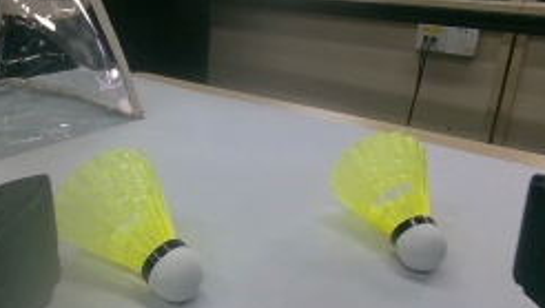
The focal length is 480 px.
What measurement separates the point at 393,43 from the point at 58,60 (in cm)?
101.0

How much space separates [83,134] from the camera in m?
0.449

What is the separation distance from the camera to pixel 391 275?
264 mm

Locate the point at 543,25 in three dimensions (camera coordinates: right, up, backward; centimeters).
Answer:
(62.2, 29.5, -114.5)

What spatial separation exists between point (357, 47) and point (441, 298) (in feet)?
3.887

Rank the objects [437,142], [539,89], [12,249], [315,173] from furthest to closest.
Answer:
[539,89] → [437,142] → [315,173] → [12,249]

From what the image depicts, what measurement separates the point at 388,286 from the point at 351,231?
0.057 m

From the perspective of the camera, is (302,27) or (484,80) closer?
(484,80)

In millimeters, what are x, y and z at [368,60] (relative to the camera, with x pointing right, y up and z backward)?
(265, 258, -1361)

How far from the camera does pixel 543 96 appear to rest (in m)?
1.189

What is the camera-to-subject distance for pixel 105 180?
0.832ft

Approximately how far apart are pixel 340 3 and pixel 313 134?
97.1 cm

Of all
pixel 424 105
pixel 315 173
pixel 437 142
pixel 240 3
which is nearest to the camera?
pixel 315 173

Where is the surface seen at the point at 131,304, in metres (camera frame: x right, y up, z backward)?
(-0.068, -0.073, -0.228)

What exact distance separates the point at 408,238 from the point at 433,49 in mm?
1098

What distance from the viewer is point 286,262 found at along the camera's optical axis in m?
0.270

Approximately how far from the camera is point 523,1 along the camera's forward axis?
121.1cm

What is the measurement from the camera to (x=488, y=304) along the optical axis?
0.245m

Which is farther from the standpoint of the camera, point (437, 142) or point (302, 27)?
point (302, 27)

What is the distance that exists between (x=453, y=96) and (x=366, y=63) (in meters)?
0.246

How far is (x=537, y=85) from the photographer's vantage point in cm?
118.9

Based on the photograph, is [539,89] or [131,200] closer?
[131,200]

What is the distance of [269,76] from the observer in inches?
60.21
